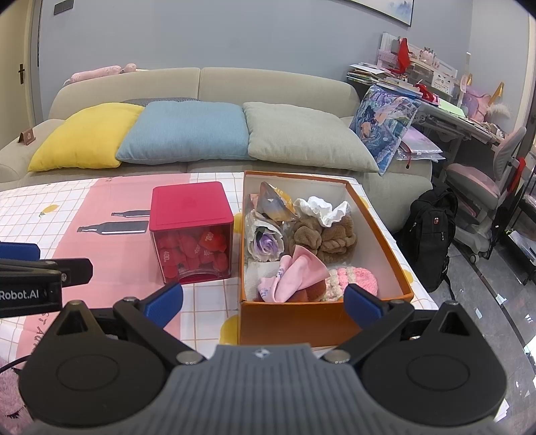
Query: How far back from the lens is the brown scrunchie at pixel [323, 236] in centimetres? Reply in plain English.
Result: 40.4 centimeters.
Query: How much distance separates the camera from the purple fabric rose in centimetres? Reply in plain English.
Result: It's about 39.7 centimeters away.
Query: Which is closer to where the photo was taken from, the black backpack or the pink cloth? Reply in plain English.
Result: I'd say the pink cloth.
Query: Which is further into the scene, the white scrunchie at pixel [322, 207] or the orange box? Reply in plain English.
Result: the white scrunchie
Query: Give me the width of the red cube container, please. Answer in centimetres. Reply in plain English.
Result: I'd put it at 11.7 centimeters.
